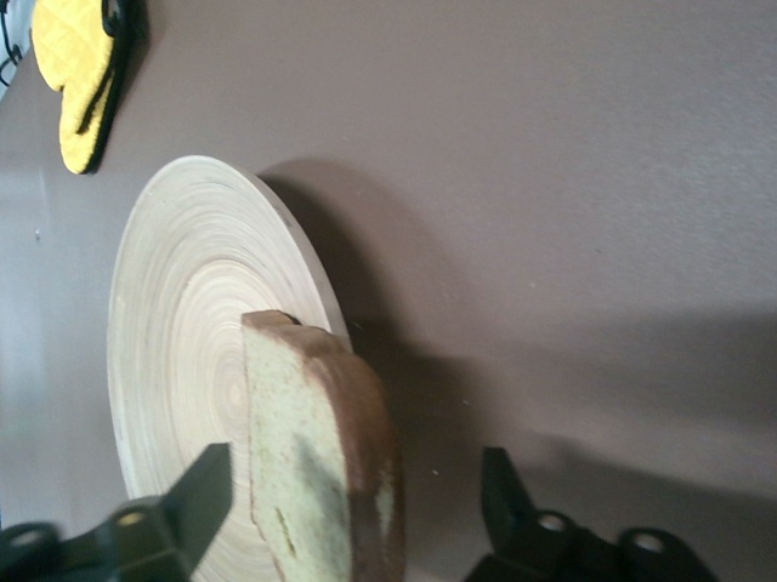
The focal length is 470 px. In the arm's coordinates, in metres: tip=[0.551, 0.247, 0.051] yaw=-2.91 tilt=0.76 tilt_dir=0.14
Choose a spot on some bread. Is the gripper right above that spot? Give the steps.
Bread: at (304, 414)
Spot straight below the gripper: (360, 463)
Offset right in the image ≈ -0.016 m
Offset up in the image ≈ 0.017 m
Image right, in the arm's axes = (cos(yaw), sin(yaw)) = (cos(-2.91), sin(-2.91)) = (-0.973, -0.230)
Image up, in the arm's axes = (-sin(yaw), cos(yaw)) = (0.230, -0.973)
Move = offset right · image right + offset up · image up = -0.016 · (-0.973, -0.230) + 0.017 · (0.230, -0.973) = (0.019, -0.013) m
Target = tip + move = (0.551, 0.247) + (0.019, -0.013) = (0.570, 0.234) m
Length of the move = √(0.019² + (-0.013)²) = 0.023 m
Lined up (within 0.02 m)? 0.023 ≥ 0.02, so no
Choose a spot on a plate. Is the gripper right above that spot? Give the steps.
Plate: at (181, 315)
Spot straight below the gripper: (360, 463)
Offset right in the image ≈ -0.230 m
Offset up in the image ≈ 0.036 m
Image right, in the arm's axes = (cos(yaw), sin(yaw)) = (cos(-2.91), sin(-2.91)) = (-0.973, -0.230)
Image up, in the arm's axes = (-sin(yaw), cos(yaw)) = (0.230, -0.973)
Move = offset right · image right + offset up · image up = -0.230 · (-0.973, -0.230) + 0.036 · (0.230, -0.973) = (0.232, 0.018) m
Target = tip + move = (0.551, 0.247) + (0.232, 0.018) = (0.783, 0.265) m
Length of the move = √(0.232² + 0.018²) = 0.233 m
Lined up (within 0.02 m)? 0.233 ≥ 0.02, so no
